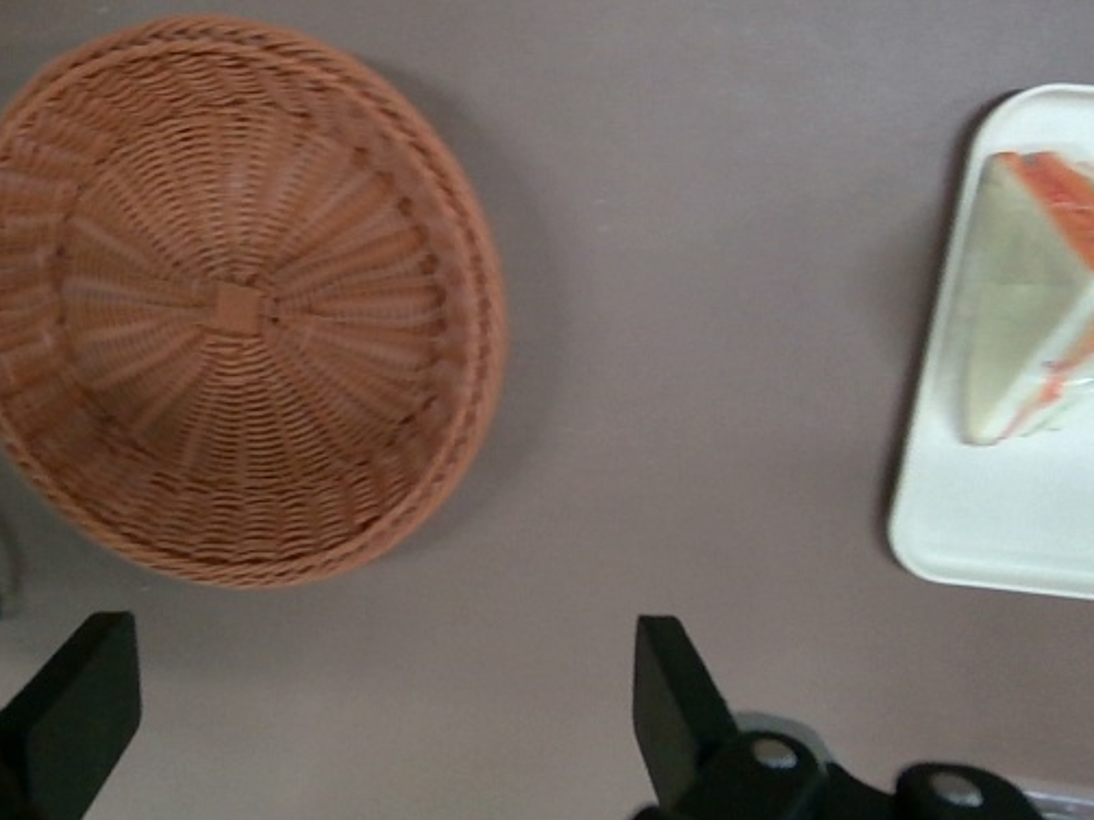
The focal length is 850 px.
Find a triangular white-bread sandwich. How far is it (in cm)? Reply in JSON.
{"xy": [1051, 303], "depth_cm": 36.4}
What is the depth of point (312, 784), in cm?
55.3
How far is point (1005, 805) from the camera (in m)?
0.09
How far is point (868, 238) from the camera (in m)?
0.44
